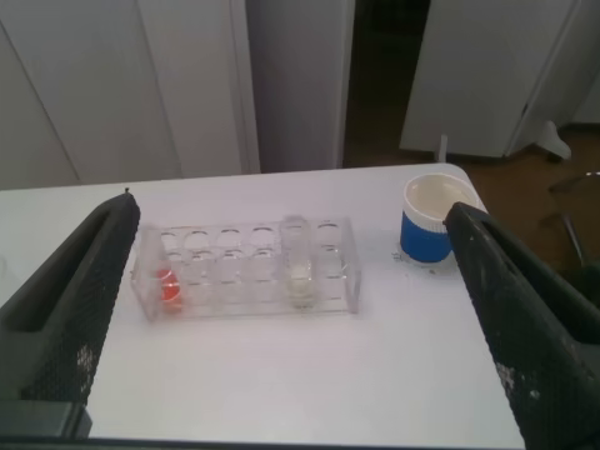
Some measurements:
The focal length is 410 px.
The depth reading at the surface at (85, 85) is 4.0 feet.
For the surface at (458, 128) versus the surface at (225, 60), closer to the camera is the surface at (225, 60).
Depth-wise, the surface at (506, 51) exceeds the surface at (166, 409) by 3.4 feet.
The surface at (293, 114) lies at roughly 4.2 feet from the camera.
